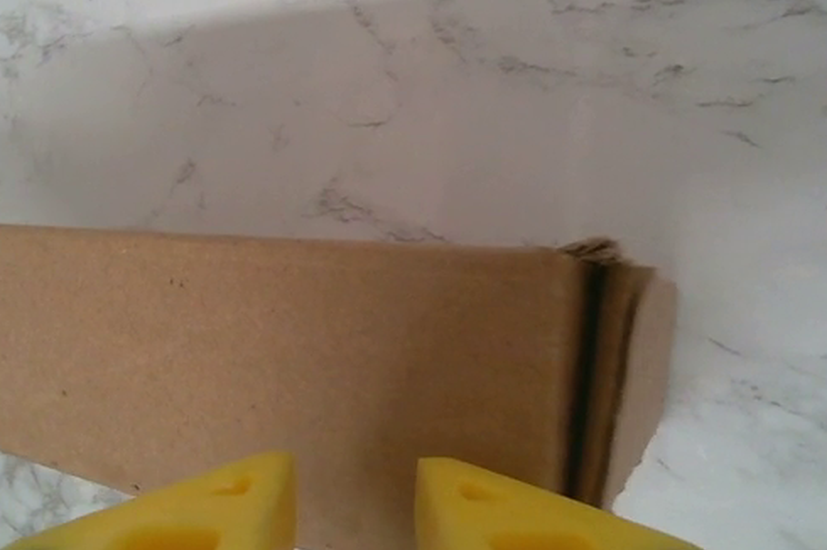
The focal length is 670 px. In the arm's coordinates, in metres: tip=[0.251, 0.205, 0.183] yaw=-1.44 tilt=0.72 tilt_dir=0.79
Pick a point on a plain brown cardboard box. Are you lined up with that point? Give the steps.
Plain brown cardboard box: at (383, 336)
Where the gripper would land if it went straight down: (406, 464)
Offset right in the image ≈ -0.003 m
Offset up in the image ≈ 0.021 m
Image right, in the arm's axes = (cos(yaw), sin(yaw)) = (cos(-1.44), sin(-1.44)) = (0.130, -0.991)
Image up, in the arm's axes = (-sin(yaw), cos(yaw)) = (0.991, 0.130)
Move = offset right · image right + offset up · image up = -0.003 · (0.130, -0.991) + 0.021 · (0.991, 0.130) = (0.020, 0.006) m
New position = tip + move = (0.251, 0.205) + (0.020, 0.006) = (0.271, 0.211) m
Length of the move = √(0.020² + 0.006²) = 0.021 m
Lined up (within 0.02 m)? 0.021 ≥ 0.02, so no
